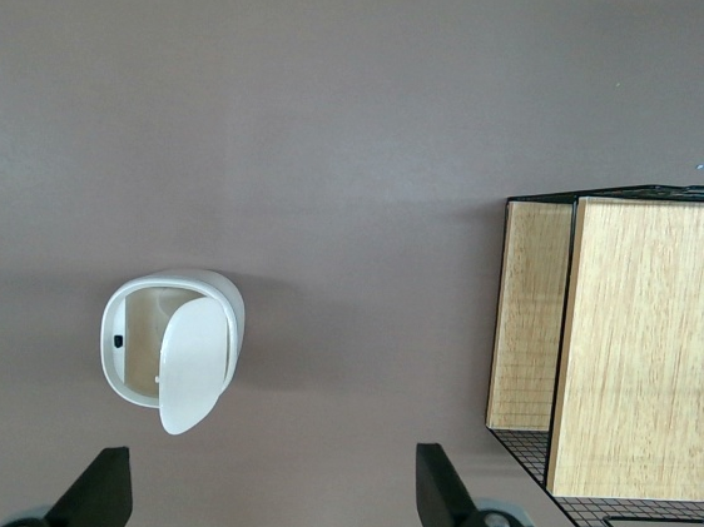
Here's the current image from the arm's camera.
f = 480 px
The left/right displacement of the lid seen at 193,359 relative to the tool tip is 10.1cm to the left.
Depth-wise, along the approach, the lid seen at 193,359 lies in front of the fingers by 29.5cm.
